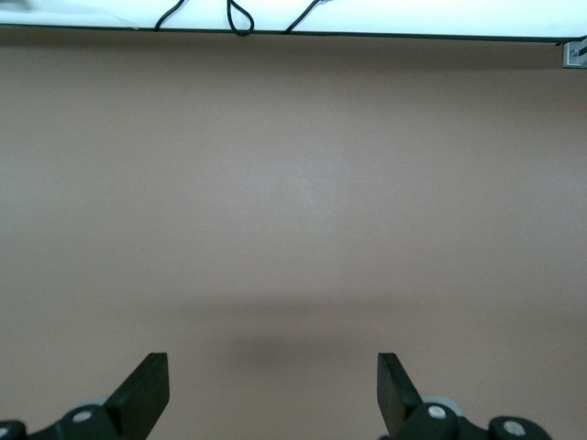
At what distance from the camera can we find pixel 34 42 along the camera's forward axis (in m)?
0.575

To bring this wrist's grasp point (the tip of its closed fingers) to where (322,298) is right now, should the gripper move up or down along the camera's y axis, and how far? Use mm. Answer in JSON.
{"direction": "down", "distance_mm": 59}

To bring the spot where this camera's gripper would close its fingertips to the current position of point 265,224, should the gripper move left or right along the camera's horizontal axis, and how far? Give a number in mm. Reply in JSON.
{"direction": "left", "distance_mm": 40}

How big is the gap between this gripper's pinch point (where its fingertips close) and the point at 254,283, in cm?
42.1

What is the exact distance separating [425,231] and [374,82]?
260 millimetres

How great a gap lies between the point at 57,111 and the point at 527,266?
81.7 cm

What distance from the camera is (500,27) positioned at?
1.827ft

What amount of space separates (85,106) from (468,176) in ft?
2.098

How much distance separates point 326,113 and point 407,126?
13.5 centimetres

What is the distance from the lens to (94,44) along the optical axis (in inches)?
22.71

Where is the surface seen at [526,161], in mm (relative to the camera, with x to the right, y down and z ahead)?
(383, -104, 588)

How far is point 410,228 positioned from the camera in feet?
1.917

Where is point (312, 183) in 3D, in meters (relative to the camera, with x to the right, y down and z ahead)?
(0.026, -0.066, 0.582)

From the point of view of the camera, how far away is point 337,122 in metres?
0.583

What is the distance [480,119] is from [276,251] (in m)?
0.402

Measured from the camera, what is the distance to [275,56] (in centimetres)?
58.1

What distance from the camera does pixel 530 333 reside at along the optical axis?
1.925 feet

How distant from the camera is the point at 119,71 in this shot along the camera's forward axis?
1.895 feet

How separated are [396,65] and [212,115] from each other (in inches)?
12.39

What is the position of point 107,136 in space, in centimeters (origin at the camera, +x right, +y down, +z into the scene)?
(-30.8, -14.4, 57.7)

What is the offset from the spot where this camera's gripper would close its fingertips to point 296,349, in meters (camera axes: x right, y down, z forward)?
(0.011, 0.144, 0.416)

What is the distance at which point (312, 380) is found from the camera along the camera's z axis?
581 mm
